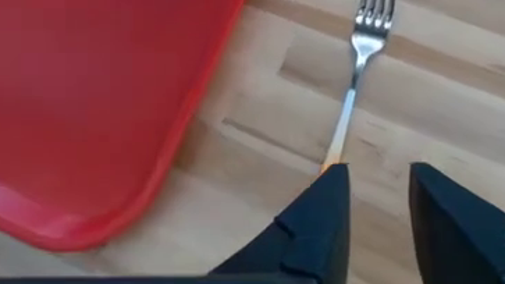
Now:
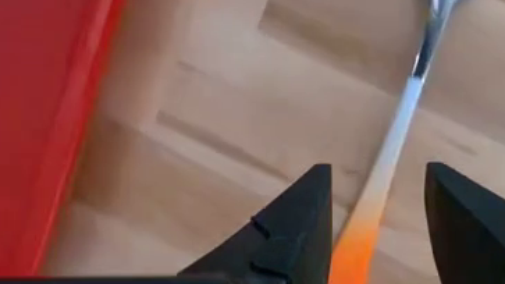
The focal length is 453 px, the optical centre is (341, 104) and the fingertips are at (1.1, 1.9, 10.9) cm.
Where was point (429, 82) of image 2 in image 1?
[358, 95]
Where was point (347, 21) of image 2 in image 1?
[319, 69]
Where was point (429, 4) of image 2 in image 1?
[356, 60]
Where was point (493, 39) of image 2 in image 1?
[388, 74]
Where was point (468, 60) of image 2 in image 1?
[378, 85]
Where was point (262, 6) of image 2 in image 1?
[279, 64]
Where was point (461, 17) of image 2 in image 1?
[372, 65]
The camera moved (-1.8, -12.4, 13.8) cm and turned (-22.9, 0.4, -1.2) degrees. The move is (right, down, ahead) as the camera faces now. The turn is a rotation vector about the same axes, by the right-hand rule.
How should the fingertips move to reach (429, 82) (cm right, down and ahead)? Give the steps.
In image 1: (358, 95)
Lens distortion: small
With the camera's turn undone = (358, 95) rotated by (22.9, -0.4, 1.2) degrees = (358, -98)
Disparity in y = -98 - 82 = -180 px
Pixels from centre = -98 - 104 = -202 px
Depth = (focal length · move down - pixels from centre · move ahead) / disparity = (453 · (-12.4) - (-202) · 13.8) / (-180) = (-5617.2 - (-2787.6)) / (-180) = -2829.6 / (-180) = 15.7 cm
Right of the camera = (x - centre x) · depth / focal length = (429 - 341) · 15.7 / 453 = 3.0 cm
Down from the camera = (y - centre y) · depth / focal length = (82 - 104) · 15.7 / 453 = -0.8 cm
Offset = (right, down, depth) - fingertips = (3.0, -0.8, 15.7) - (1.1, 1.9, 10.9) = (1.9, -2.7, 4.8) cm
Would closing now pinch that exact spot? no
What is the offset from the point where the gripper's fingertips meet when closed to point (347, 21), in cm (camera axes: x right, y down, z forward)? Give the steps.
In image 1: (319, 69)
Lens distortion: small
With the camera's turn undone = (319, 69) rotated by (22.9, -0.4, 1.2) degrees = (316, -131)
Disparity in y = -131 - 21 = -152 px
Pixels from centre = -131 - 104 = -235 px
Depth = (focal length · move down - pixels from centre · move ahead) / disparity = (453 · (-12.4) - (-235) · 13.8) / (-152) = (-5617.2 - (-3243)) / (-152) = -2374.2 / (-152) = 15.6 cm
Right of the camera = (x - centre x) · depth / focal length = (347 - 341) · 15.6 / 453 = 0.2 cm
Down from the camera = (y - centre y) · depth / focal length = (21 - 104) · 15.6 / 453 = -2.9 cm
Offset = (right, down, depth) - fingertips = (0.2, -2.9, 15.6) - (1.1, 1.9, 10.9) = (-0.9, -4.8, 4.7) cm
Would closing now pinch that exact spot? no
